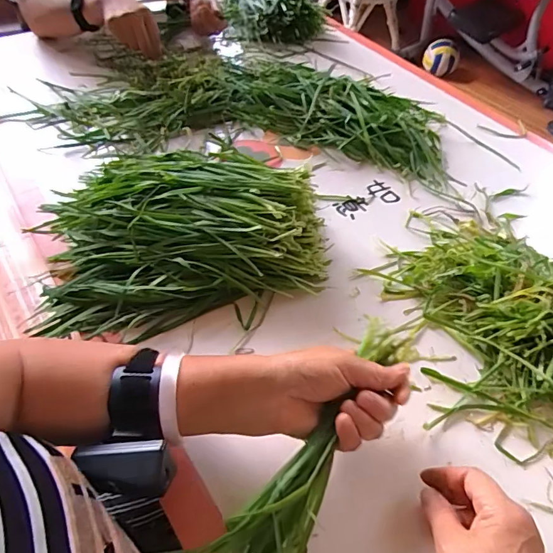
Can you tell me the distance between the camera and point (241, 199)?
19.01 inches

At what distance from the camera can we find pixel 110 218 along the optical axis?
0.50m

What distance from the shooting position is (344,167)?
0.65 m

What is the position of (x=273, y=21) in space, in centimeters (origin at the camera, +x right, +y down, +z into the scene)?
(-0.6, -55.8, 93.6)

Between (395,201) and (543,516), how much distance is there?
1.316ft

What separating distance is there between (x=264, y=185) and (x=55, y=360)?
268 millimetres

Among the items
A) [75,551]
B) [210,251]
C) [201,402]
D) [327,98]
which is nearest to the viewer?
[75,551]

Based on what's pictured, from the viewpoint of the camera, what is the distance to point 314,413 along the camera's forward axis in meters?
0.34

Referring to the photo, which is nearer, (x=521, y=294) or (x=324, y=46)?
(x=521, y=294)

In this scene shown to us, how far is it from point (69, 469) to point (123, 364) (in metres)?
0.08

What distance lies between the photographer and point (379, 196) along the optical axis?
24.48 inches

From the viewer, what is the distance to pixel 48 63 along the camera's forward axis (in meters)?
0.81

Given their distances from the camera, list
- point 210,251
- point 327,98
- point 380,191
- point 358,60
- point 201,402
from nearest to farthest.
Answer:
point 201,402, point 210,251, point 380,191, point 327,98, point 358,60

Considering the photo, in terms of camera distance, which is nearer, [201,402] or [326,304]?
[201,402]

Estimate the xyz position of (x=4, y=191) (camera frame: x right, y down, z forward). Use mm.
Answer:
(-1206, -377, 1944)

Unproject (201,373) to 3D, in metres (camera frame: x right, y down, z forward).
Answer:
(-0.058, 0.075, 0.342)

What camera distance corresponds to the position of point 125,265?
1.572 ft

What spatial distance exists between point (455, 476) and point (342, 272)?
246 millimetres

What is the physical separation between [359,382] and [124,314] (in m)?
0.25

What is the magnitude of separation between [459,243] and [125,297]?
407 mm

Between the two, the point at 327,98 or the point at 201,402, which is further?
the point at 327,98

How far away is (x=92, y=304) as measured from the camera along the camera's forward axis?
1.496 ft

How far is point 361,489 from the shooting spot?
372mm
